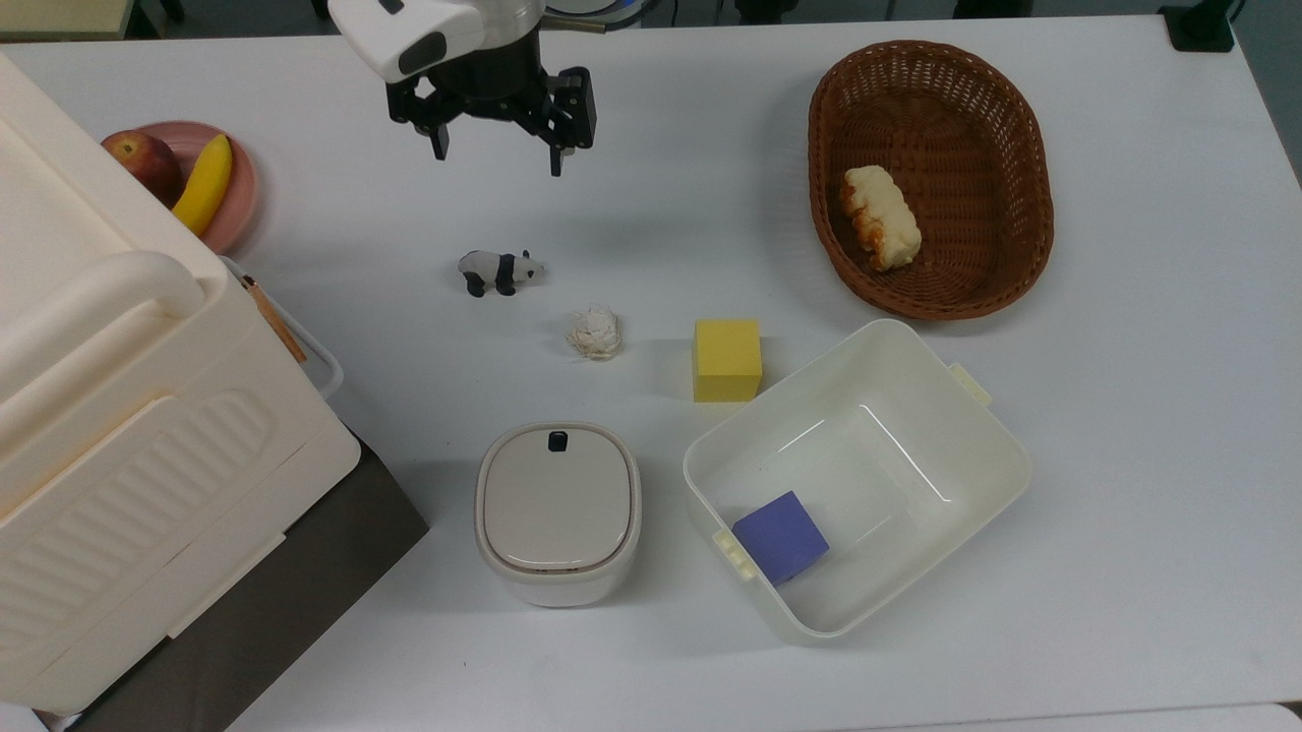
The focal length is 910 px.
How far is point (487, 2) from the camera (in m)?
0.527
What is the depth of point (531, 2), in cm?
55.0
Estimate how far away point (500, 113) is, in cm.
65.1
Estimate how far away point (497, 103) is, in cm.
64.2
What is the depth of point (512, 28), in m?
0.556
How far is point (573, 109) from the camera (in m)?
0.648
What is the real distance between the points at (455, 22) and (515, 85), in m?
0.085
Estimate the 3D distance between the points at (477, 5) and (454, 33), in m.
0.022
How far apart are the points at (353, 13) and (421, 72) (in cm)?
11.1
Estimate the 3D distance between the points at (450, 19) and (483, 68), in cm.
6.0
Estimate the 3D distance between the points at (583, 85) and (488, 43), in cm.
10.4
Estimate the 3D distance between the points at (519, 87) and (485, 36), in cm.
6.6
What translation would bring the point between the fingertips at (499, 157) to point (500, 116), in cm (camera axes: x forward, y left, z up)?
-6.6, -1.2, 1.5
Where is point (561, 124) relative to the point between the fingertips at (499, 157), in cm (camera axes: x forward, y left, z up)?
-4.3, -5.4, 1.5
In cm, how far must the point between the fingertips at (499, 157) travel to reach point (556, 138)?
7.2
